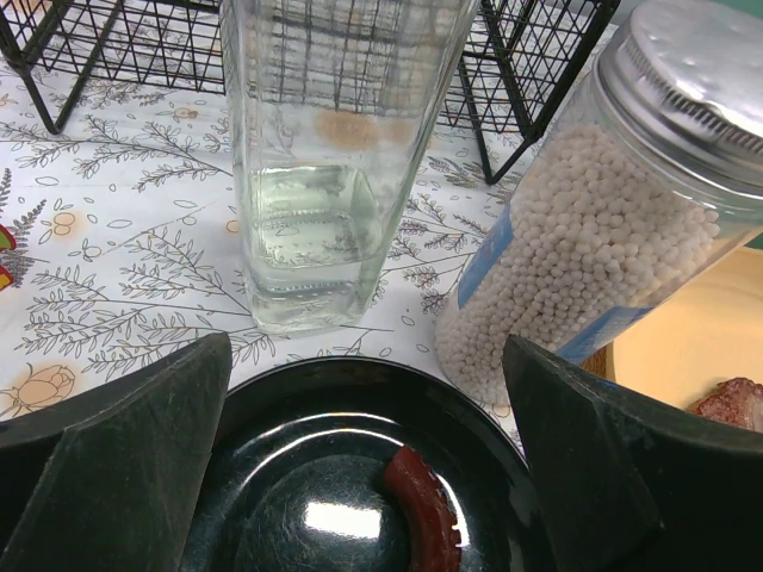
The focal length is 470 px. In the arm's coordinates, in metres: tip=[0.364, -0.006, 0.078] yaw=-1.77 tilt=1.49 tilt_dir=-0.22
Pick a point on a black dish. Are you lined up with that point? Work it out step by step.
Black dish: pixel (298, 476)
Going straight down, the gripper lands at: (346, 398)
Error right in the picture ≈ -0.016 m
Error up in the picture ≈ -0.029 m
Picture right, in the arm's axes = (cos(yaw), sin(yaw)) = (cos(-1.77), sin(-1.77)) = (-0.198, -0.980)
Picture up, in the arm's axes = (-sin(yaw), cos(yaw)) = (0.980, -0.198)
Move = error right × picture right + error up × picture up = -0.016 × (-0.198, -0.980) + (-0.029) × (0.980, -0.198) = (-0.025, 0.021) m
Target = tip + move = (0.364, -0.006) + (-0.025, 0.021) = (0.339, 0.015) m
Length of the move = √((-0.025)² + 0.021²) = 0.033 m
Lined up (within 0.02 m)? 0.033 ≥ 0.02, so no
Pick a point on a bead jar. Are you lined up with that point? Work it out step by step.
Bead jar: pixel (596, 227)
Going straight down, the gripper lands at: (346, 398)
Error right in the picture ≈ 0.050 m
Error up in the picture ≈ 0.011 m
Picture right, in the arm's axes = (cos(yaw), sin(yaw)) = (cos(-1.77), sin(-1.77)) = (-0.198, -0.980)
Picture up, in the arm's axes = (-sin(yaw), cos(yaw)) = (0.980, -0.198)
Move = error right × picture right + error up × picture up = 0.050 × (-0.198, -0.980) + 0.011 × (0.980, -0.198) = (0.001, -0.051) m
Target = tip + move = (0.364, -0.006) + (0.001, -0.051) = (0.365, -0.057) m
Length of the move = √(0.001² + (-0.051)²) = 0.051 m
Lined up (within 0.02 m)? 0.051 ≥ 0.02, so no
